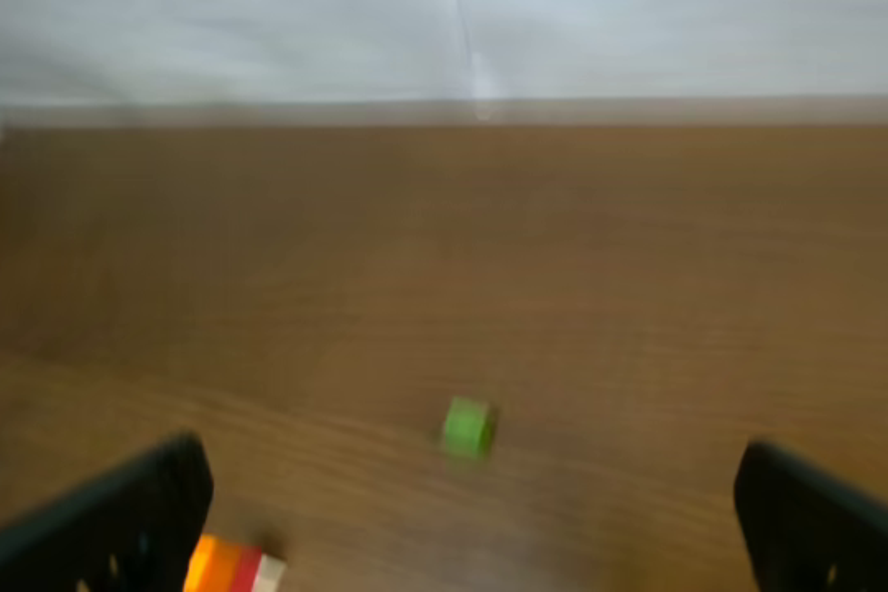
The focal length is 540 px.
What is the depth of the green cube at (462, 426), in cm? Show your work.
Actual size ≈ 3.5 cm
Opposite edges: (444, 423), (494, 433)
Size in the image = √((494 − 444)² + (433 − 423)²) = 51 px
Distance from the camera = focal length × actual size / size in the image = 540 × 3.5 / 51 = 37.1 cm
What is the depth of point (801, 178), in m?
0.461
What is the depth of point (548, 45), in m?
0.542
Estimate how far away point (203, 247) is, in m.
0.562
